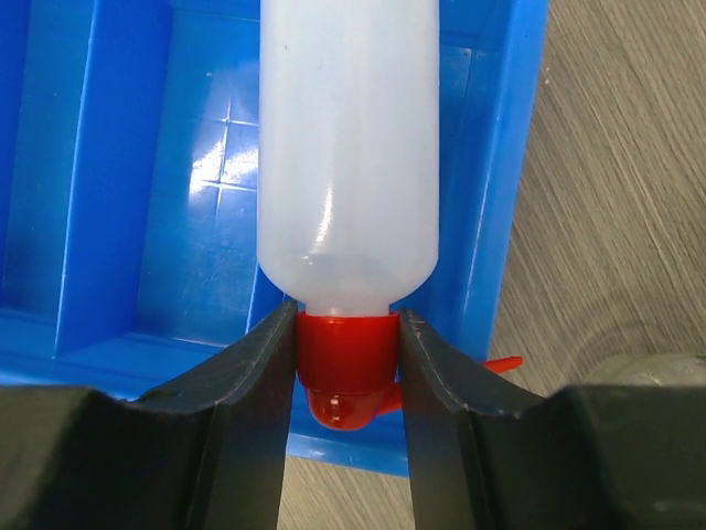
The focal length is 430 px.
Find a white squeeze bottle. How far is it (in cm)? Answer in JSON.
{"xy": [348, 145], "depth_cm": 12.1}
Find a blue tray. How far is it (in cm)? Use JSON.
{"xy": [122, 221], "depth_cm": 22.0}
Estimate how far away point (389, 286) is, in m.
0.129
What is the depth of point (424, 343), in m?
0.103
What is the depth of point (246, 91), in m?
0.231
